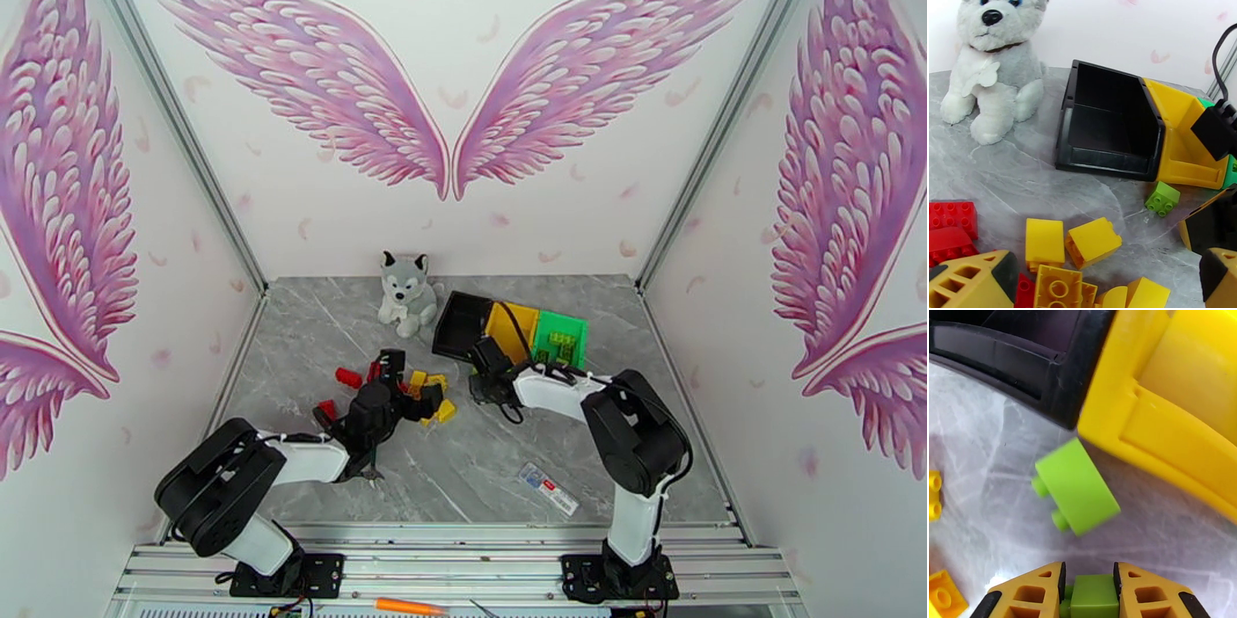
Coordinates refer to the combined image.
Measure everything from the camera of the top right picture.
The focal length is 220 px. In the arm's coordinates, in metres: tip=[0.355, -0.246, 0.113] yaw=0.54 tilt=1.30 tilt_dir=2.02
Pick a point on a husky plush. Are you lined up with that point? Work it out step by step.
Husky plush: pixel (994, 70)
Where the gripper would land, going straight down: (1084, 286)
Offset right in the picture ≈ -0.127 m
Offset up in the picture ≈ 0.164 m
Picture right, in the arm's axes = (cos(yaw), sin(yaw)) = (cos(0.54), sin(0.54)) = (0.858, 0.514)
Picture up, in the arm's axes = (-sin(yaw), cos(yaw)) = (-0.514, 0.858)
Move = offset right * picture right + offset up * picture up = -0.127 * (0.858, 0.514) + 0.164 * (-0.514, 0.858) = (-0.193, 0.075) m
Target = tip + move = (0.355, -0.246) + (-0.193, 0.075) = (0.162, -0.171) m
Length of the move = sqrt((-0.193)^2 + 0.075^2) = 0.207 m
Lined up (within 0.02 m)? 0.207 >= 0.02, so no
